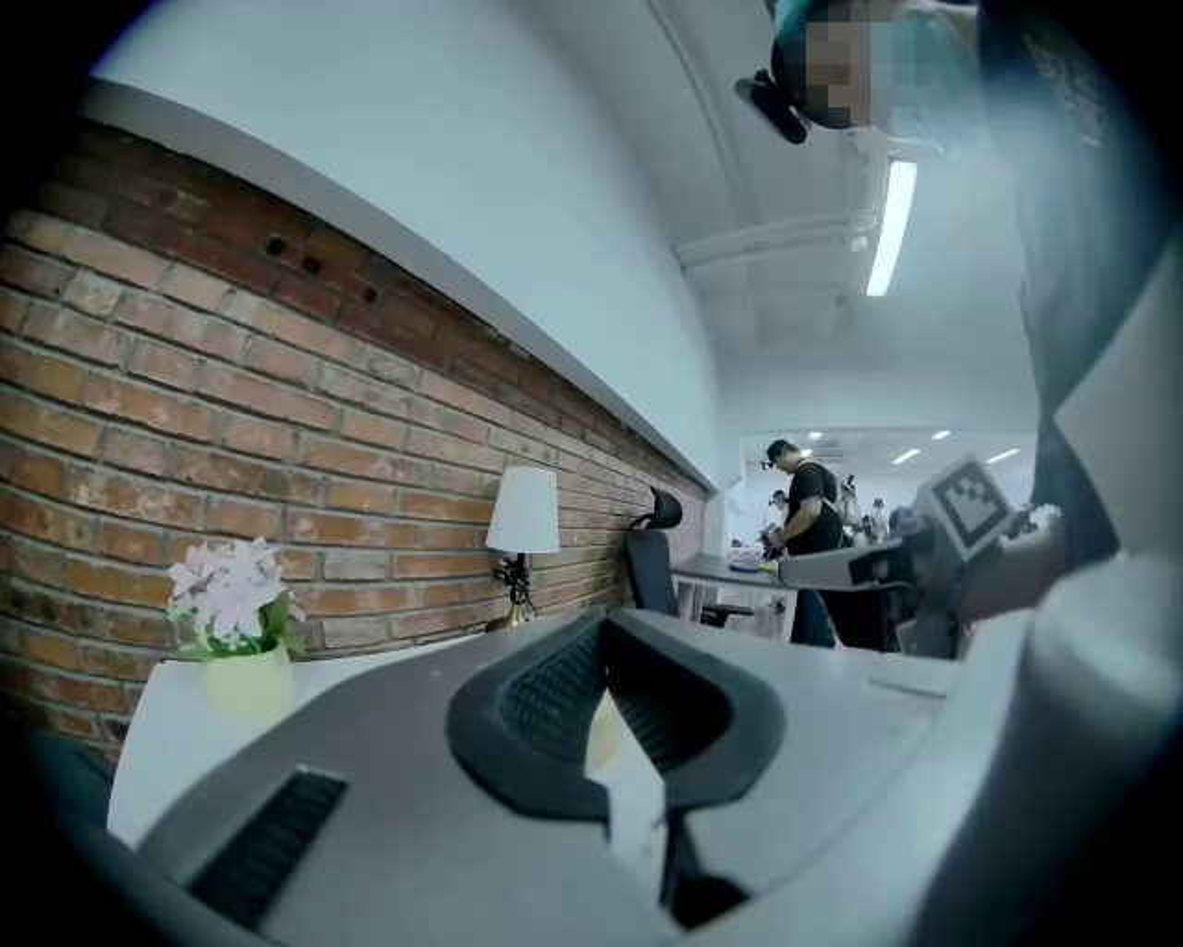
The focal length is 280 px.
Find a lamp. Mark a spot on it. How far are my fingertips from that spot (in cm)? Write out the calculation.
Where the fingertips would meet: at (615, 599), depth ≈ 11.0 cm
Lamp: at (524, 524), depth ≈ 54.5 cm
Forward = object depth − fingertip depth = 54.5 − 11.0 = 43.5 cm
Right of the fingertips ≈ -15.3 cm
Down from the fingertips ≈ 5.4 cm
Straight-line distance = √(forward² + right² + down²) = √(43.5² + (-15.3)² + 5.4²) = 46.4 cm
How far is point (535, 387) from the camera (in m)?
0.762
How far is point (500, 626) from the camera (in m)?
0.565
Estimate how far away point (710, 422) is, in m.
2.519
